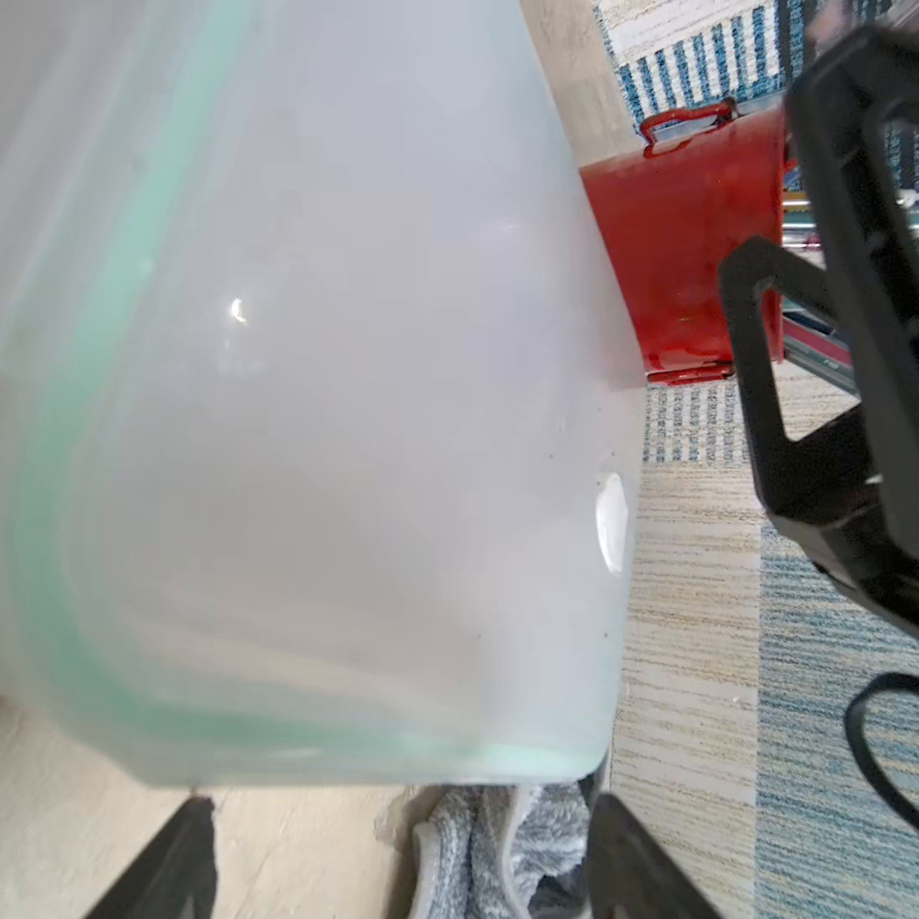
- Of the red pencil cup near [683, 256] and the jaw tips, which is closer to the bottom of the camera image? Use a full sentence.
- The jaw tips are nearer the bottom of the camera image than the red pencil cup near [683, 256].
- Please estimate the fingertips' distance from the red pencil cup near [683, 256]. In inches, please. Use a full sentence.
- From the fingertips, the distance to the red pencil cup near [683, 256] comes to 8.4 in.
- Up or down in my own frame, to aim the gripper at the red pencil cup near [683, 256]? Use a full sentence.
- For pointing at the red pencil cup near [683, 256], the required vertical shift in the gripper's frame is up.
